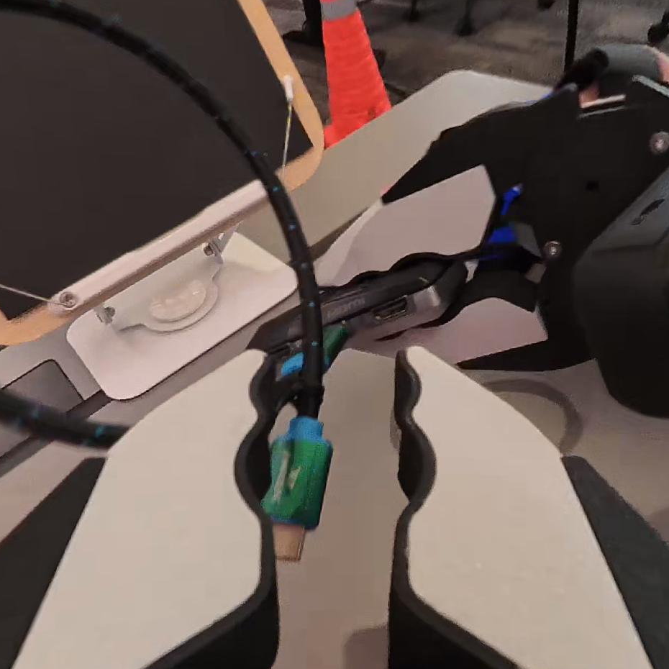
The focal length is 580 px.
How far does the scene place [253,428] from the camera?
0.324 feet

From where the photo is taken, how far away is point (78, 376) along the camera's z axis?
0.584 meters

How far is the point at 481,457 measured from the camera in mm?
91

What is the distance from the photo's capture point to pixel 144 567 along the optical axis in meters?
0.071

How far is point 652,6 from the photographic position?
8.475 feet

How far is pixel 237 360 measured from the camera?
11.9 centimetres

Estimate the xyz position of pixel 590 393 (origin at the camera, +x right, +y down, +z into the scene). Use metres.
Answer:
(0.194, 0.050, 0.436)

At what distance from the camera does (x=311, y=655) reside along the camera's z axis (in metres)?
0.338

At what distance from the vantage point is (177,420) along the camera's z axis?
0.330ft

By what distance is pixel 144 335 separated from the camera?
60.2 centimetres
